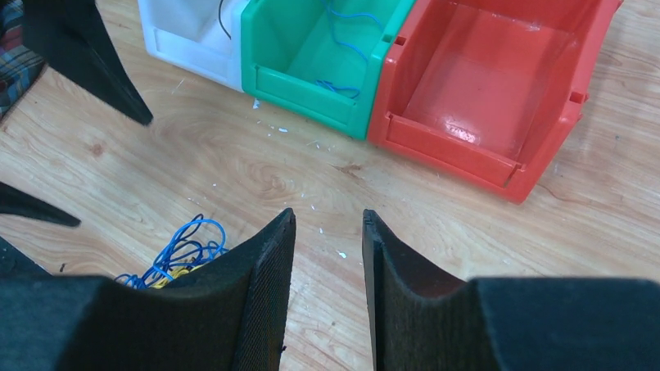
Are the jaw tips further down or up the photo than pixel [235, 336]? Up.
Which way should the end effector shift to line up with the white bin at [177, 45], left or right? Left.
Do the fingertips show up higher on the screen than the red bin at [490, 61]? Nope.
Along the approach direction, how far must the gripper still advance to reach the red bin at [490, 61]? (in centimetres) Approximately 19.0 centimetres.
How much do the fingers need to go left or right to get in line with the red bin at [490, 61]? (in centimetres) Right: 13.3 centimetres.
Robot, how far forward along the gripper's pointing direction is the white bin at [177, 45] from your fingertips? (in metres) Approximately 0.218 metres.
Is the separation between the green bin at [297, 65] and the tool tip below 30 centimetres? Yep.
